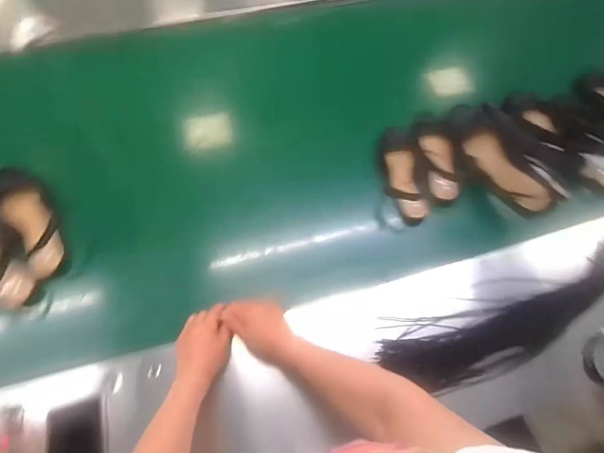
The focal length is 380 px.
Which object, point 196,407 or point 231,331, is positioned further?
point 231,331

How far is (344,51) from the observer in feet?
3.87

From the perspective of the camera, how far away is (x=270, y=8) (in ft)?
3.87

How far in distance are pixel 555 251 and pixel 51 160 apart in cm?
142.2

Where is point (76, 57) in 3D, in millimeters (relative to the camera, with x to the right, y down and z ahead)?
(-665, -498, 1105)

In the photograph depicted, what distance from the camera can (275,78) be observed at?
1301 millimetres

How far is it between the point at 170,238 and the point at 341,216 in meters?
0.63

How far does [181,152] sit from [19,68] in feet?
1.66

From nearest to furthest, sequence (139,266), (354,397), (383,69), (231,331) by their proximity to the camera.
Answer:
1. (354,397)
2. (231,331)
3. (383,69)
4. (139,266)

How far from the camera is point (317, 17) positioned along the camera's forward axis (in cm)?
116.8

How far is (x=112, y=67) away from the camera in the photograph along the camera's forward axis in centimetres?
117.6

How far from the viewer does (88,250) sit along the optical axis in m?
1.28

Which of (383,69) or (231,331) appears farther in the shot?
(383,69)

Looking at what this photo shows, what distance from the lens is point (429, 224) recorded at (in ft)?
3.34

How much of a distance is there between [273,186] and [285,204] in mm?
80

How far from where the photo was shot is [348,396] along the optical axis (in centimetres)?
46.3

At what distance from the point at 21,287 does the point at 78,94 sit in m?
0.73

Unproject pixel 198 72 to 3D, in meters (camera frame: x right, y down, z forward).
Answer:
(-0.361, -0.534, 1.299)

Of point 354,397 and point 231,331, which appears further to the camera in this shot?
point 231,331

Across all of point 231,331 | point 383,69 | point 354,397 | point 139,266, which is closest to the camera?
point 354,397

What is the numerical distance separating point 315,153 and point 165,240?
628 millimetres

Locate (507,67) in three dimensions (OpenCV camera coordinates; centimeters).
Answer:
(74.5, -57.7, 133.5)

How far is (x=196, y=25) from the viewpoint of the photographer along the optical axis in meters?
1.23
